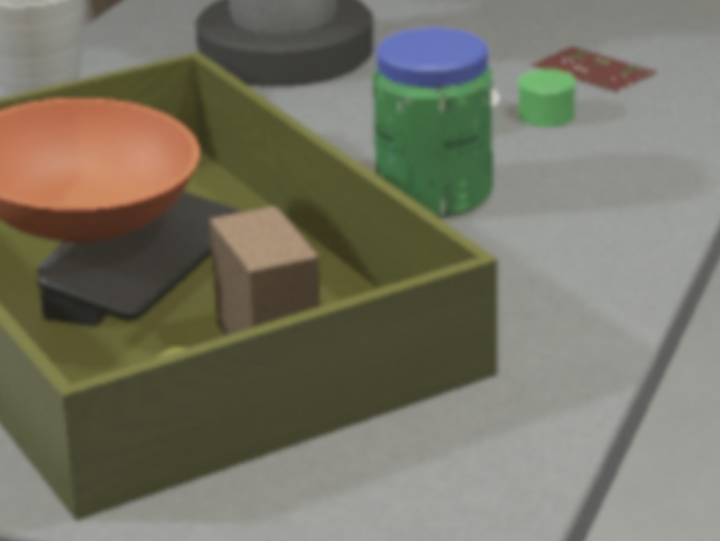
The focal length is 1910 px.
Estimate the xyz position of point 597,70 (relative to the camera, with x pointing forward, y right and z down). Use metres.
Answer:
(1.498, 0.187, -0.157)

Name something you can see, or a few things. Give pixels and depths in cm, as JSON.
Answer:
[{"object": "cup", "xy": [31, 31], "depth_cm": 137.1}, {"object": "box", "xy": [260, 269], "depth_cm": 106.6}, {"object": "card", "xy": [594, 67], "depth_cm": 150.3}, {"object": "bowl", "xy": [75, 166], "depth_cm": 121.7}]

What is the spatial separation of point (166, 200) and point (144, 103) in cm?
22.9

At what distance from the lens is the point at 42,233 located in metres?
1.120

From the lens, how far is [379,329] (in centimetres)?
104.1

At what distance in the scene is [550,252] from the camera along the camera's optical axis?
48.50 inches

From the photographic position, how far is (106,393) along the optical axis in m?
0.965

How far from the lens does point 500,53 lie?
1.537m

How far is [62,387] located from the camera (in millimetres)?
959

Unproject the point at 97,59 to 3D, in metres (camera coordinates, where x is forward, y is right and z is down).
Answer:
(1.551, -0.214, -0.172)

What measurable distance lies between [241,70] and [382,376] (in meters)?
0.492

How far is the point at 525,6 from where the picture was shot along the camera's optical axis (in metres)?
1.631

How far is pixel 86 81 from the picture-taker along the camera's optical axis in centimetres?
131.3
